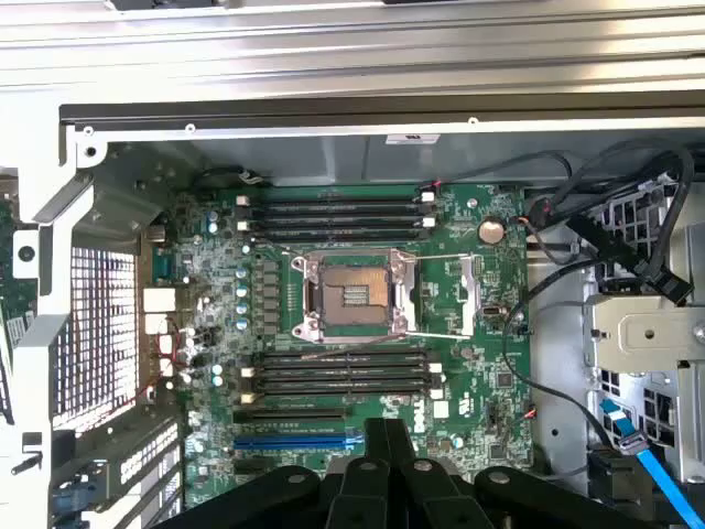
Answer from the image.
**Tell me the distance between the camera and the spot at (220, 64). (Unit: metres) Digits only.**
0.380

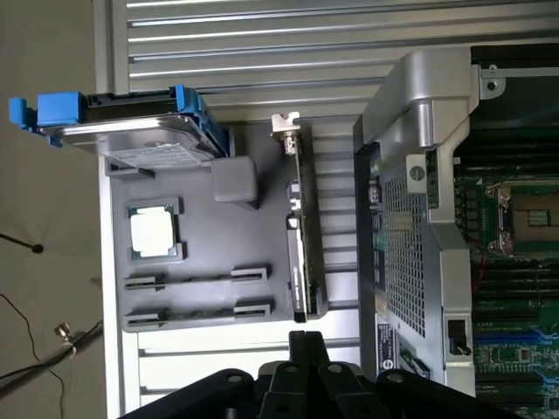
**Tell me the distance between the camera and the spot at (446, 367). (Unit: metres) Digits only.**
0.192

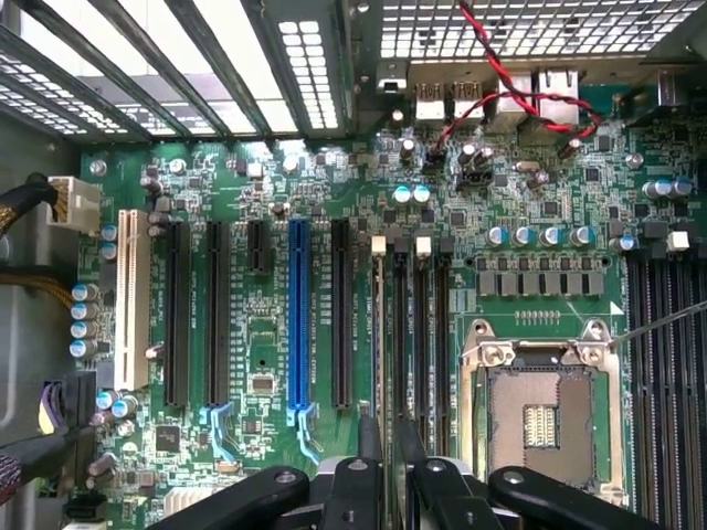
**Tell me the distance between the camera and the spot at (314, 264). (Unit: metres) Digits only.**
0.217

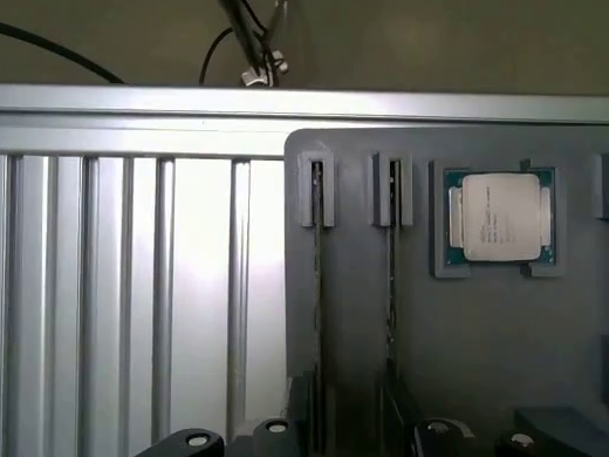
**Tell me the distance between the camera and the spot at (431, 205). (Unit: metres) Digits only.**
0.226

